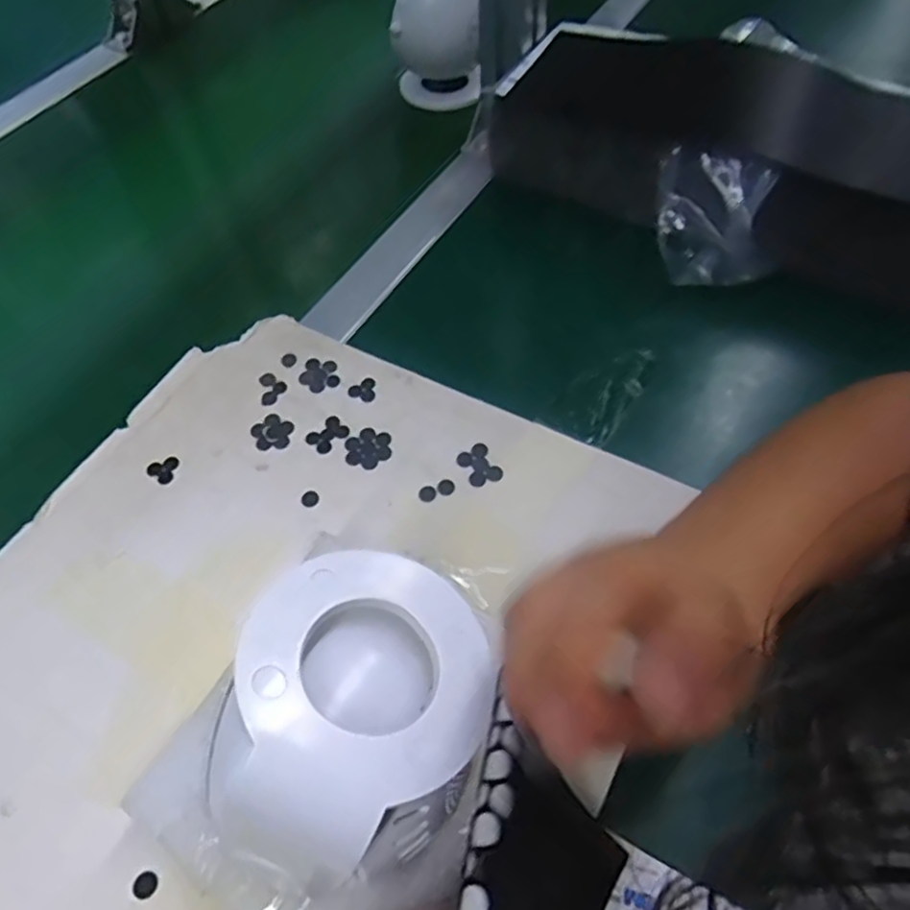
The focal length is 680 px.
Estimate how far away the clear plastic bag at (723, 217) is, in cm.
46.4
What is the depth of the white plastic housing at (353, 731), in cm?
23.1
